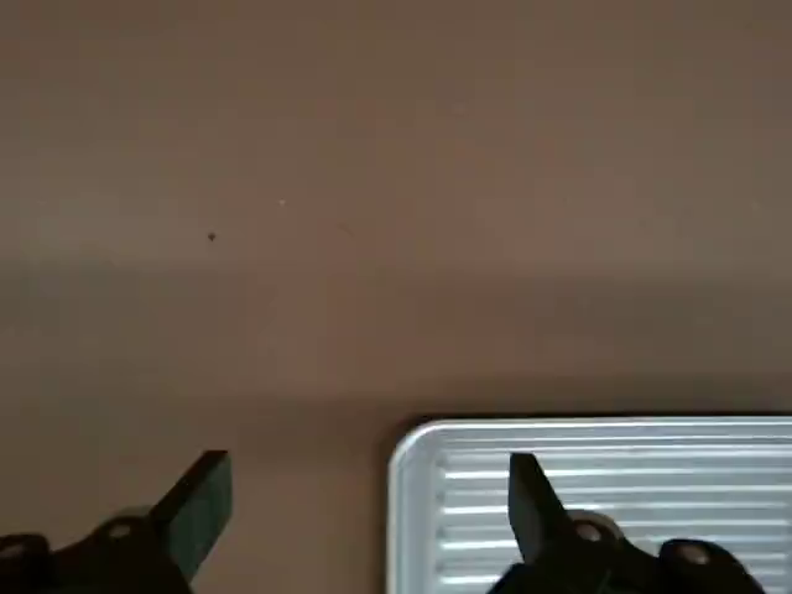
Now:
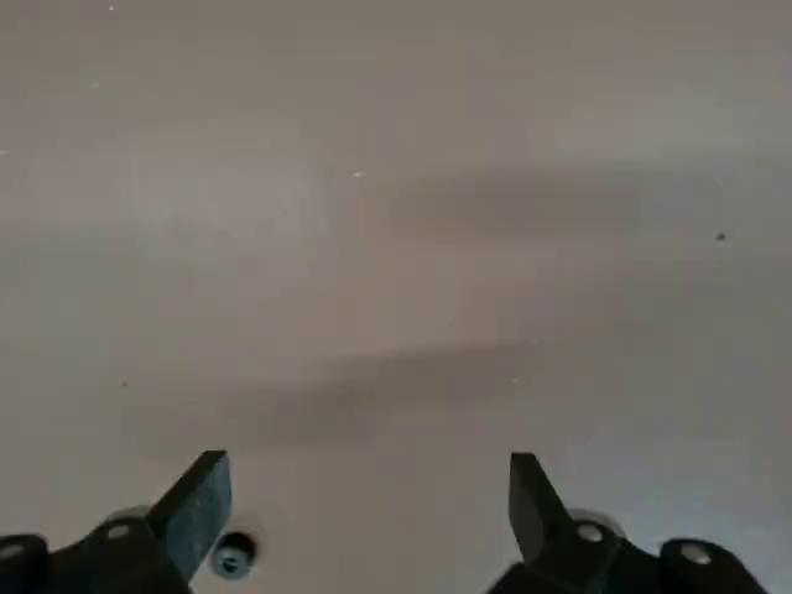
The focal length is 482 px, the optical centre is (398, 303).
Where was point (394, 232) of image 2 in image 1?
out of view
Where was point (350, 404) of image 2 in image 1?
out of view
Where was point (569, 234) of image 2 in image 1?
[72, 216]
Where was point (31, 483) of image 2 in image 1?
out of view
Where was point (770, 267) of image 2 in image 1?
[267, 272]
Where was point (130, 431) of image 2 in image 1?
out of view
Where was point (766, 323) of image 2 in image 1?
[266, 326]
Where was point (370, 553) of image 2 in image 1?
out of view
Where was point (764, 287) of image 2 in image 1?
[262, 291]
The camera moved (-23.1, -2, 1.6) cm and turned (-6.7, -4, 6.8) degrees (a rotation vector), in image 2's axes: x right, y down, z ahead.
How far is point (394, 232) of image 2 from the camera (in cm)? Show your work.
In image 1: out of view, so can't triangulate
Depth ≈ 22.6 cm
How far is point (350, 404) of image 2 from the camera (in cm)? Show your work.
In image 1: out of view, so can't triangulate
Depth ≈ 24.3 cm
